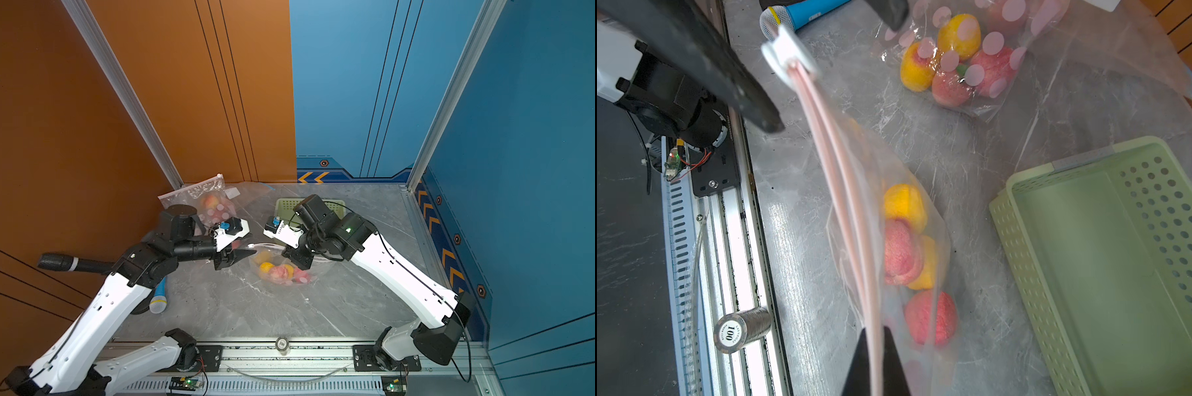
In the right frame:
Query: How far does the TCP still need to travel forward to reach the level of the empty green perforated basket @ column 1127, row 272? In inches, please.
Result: approximately 8.3 inches
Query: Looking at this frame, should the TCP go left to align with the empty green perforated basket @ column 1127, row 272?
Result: no
